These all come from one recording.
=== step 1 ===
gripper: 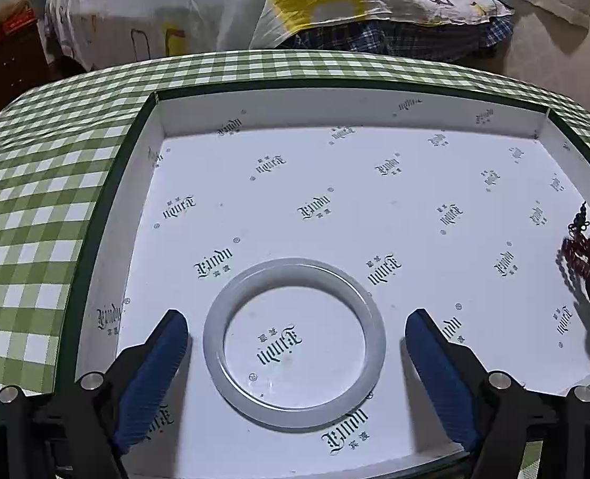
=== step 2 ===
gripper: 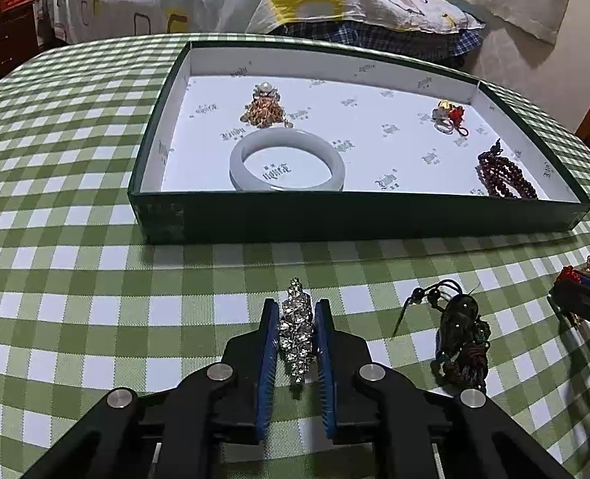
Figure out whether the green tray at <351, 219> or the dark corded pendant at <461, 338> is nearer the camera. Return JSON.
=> {"result": "dark corded pendant"}
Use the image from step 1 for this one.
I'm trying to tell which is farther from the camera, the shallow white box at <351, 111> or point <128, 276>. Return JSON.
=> {"result": "shallow white box at <351, 111>"}
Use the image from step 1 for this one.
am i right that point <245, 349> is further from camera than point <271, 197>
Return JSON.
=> {"result": false}
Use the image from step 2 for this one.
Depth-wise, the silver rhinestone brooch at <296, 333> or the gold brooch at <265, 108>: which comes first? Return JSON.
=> {"result": "silver rhinestone brooch"}
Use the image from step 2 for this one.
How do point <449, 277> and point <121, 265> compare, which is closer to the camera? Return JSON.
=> {"result": "point <121, 265>"}
